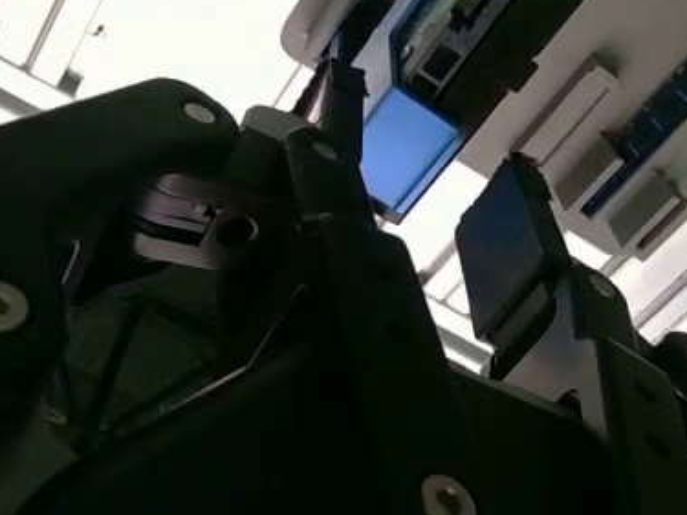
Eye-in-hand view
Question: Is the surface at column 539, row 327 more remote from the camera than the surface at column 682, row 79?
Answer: No

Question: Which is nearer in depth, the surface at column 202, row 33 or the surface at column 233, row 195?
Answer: The surface at column 233, row 195

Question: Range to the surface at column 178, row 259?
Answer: 0.105 meters

